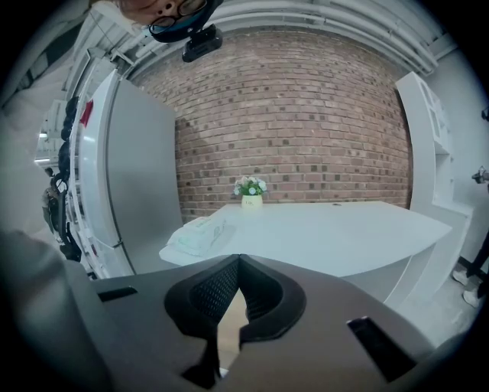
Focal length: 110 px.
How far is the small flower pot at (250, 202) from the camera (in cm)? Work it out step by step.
Real size ≈ 11.8 cm
Edges: (241, 202), (262, 202)
Apparent size = 262 - 241 = 21 px
Depth = focal length * real size / apparent size = 110 * 11.8 / 21 = 61.8 cm
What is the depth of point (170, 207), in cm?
72.6
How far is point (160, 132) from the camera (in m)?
0.588
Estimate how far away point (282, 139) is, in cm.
68.0
